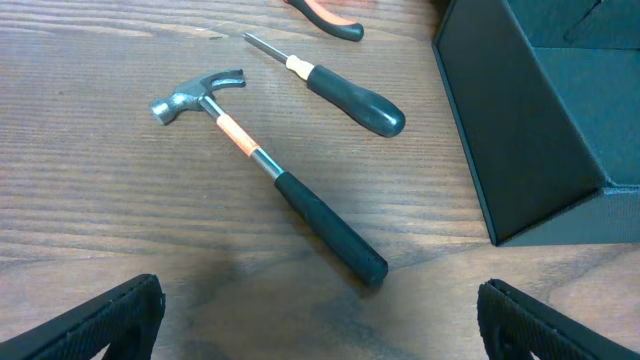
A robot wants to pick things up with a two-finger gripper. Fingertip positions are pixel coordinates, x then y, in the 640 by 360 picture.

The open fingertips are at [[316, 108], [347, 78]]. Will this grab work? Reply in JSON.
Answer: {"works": true}

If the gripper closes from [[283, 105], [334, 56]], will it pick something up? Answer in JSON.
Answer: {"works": true}

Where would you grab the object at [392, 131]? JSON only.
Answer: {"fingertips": [[310, 104], [340, 73]]}

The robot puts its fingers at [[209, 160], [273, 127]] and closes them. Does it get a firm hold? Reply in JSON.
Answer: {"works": true}

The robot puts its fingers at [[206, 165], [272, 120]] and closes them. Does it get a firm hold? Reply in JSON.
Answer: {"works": true}

